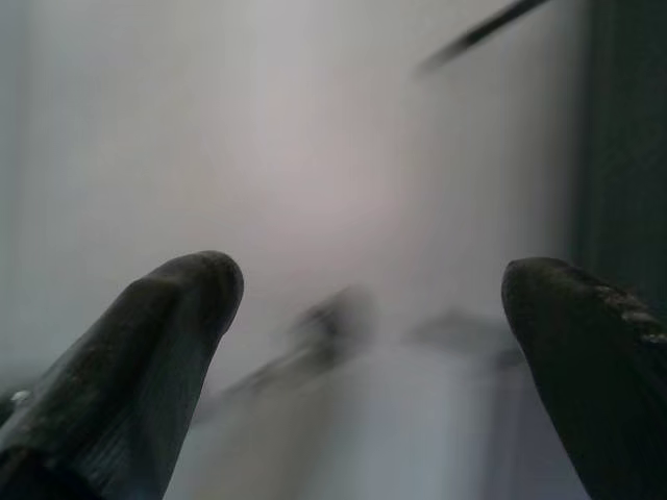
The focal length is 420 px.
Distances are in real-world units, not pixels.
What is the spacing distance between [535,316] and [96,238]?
72.1 cm

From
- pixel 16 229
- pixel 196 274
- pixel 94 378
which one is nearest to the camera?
pixel 94 378

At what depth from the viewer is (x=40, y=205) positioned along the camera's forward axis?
0.677 metres

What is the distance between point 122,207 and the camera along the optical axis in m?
0.662

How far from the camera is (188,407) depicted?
0.078 metres

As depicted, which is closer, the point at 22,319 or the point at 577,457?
the point at 577,457

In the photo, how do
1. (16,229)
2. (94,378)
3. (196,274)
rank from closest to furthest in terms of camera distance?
(94,378), (196,274), (16,229)

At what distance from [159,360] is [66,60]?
763 mm

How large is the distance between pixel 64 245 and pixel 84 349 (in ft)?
2.431

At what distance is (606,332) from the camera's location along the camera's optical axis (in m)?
0.066

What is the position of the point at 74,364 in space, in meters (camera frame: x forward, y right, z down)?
(0.058, -0.035, 0.016)

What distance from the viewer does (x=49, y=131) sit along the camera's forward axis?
2.173 feet

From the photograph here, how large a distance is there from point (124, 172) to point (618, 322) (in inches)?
27.83

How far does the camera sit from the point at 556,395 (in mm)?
82

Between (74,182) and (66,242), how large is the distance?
0.098 meters

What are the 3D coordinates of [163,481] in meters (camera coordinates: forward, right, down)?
(0.070, -0.029, 0.040)

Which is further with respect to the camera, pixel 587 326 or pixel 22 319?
pixel 22 319

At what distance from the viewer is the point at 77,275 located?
2.246ft

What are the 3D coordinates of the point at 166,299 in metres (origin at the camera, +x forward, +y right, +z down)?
(0.070, -0.028, 0.009)

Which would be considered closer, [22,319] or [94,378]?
[94,378]

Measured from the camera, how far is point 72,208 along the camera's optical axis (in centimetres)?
67.2

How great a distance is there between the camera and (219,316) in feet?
0.307
